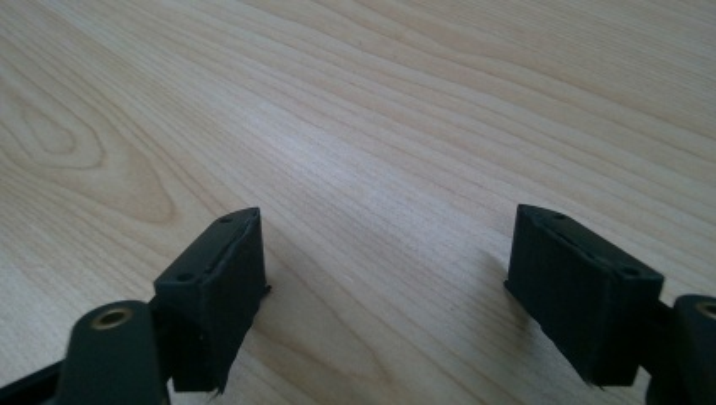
Need the camera-distance difference: the point at (255, 88) minus the point at (277, 286). Report lengths in cm. Just the number.
3.9
Need the camera-distance difference: the point at (625, 113) minus the point at (488, 361). Report lengths in cm. Just the number.
4.3
I'd like the distance from the camera to the point at (401, 83). Report lengths in cm. Just the number.
14.6
